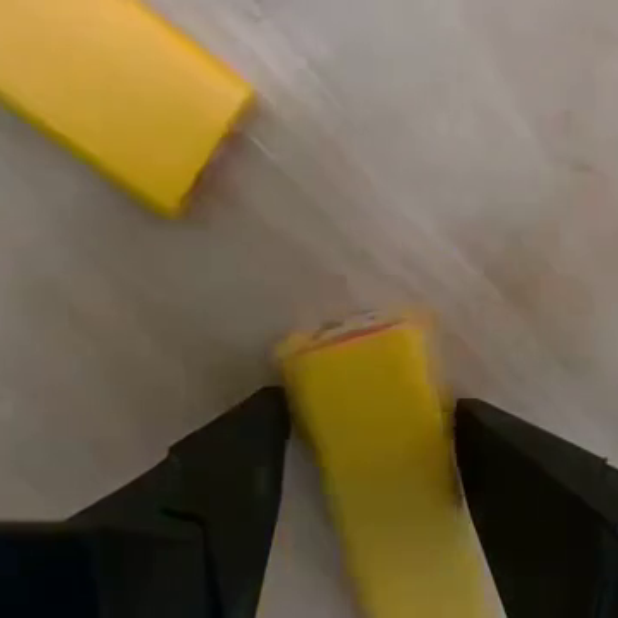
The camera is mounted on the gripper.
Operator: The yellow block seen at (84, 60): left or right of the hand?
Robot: left
